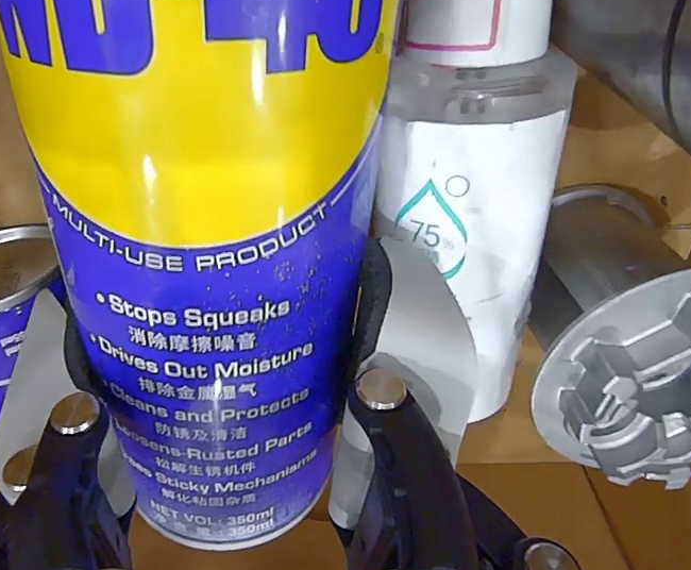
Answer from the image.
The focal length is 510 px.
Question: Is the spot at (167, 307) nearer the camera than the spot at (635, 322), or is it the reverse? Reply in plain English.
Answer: I'd say the spot at (167, 307).

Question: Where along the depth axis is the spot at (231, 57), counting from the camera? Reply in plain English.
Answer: Somewhere near 5.9cm.

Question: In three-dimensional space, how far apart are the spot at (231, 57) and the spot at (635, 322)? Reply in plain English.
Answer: ~9.9cm

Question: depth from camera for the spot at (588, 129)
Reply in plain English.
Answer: The depth is 13.8cm.

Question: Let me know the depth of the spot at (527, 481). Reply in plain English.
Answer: Depth: 21.4cm.

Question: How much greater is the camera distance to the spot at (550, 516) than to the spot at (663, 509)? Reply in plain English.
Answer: Looks like 2.7cm.

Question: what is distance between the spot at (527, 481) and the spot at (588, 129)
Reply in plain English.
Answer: About 14.2cm.

